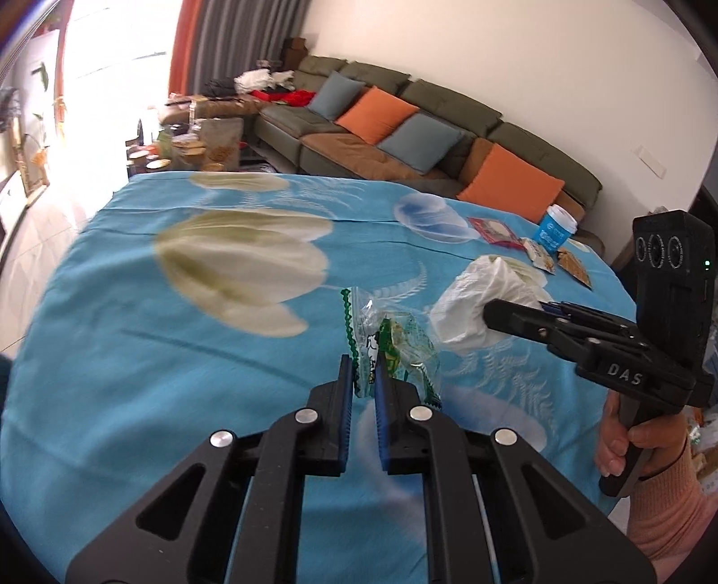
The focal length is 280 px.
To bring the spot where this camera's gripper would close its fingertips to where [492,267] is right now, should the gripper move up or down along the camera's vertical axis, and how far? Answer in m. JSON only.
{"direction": "up", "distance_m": 0.049}

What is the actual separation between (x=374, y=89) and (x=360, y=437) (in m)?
1.977

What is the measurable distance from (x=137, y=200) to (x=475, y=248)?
382 millimetres

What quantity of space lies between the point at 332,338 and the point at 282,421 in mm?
100

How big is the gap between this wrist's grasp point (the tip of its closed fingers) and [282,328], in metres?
0.062

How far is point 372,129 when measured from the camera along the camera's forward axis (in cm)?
150.0

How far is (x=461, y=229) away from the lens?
1.068 ft

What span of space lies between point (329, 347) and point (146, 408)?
118mm

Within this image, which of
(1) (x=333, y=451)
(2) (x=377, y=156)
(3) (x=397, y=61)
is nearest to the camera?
(1) (x=333, y=451)

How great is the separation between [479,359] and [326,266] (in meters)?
0.139

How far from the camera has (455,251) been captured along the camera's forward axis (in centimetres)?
28.4

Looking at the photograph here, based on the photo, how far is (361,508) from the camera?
10.6 centimetres

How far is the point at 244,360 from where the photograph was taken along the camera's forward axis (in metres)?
0.145

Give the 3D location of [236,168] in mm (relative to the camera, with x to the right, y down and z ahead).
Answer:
(-466, -454, 886)

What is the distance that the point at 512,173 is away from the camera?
1089mm

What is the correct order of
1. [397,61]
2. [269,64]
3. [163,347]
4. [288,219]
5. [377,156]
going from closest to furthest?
[163,347] → [288,219] → [377,156] → [397,61] → [269,64]

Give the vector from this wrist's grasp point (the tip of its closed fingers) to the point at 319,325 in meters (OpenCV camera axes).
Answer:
(-0.027, -0.012, 0.047)

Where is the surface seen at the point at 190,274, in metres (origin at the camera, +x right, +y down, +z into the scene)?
(-0.123, -0.011, 0.172)

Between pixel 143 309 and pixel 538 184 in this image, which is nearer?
pixel 143 309

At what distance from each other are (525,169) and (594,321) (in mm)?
1249

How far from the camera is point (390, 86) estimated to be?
155.6 cm

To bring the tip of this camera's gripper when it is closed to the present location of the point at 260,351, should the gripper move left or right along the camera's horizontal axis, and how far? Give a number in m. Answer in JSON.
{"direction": "left", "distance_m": 0.059}

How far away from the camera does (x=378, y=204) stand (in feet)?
1.002

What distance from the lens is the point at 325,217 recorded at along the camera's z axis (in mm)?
262

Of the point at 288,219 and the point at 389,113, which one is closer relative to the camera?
the point at 288,219

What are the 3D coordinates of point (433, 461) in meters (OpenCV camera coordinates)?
(0.018, 0.043, 0.058)

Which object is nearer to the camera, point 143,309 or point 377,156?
point 143,309
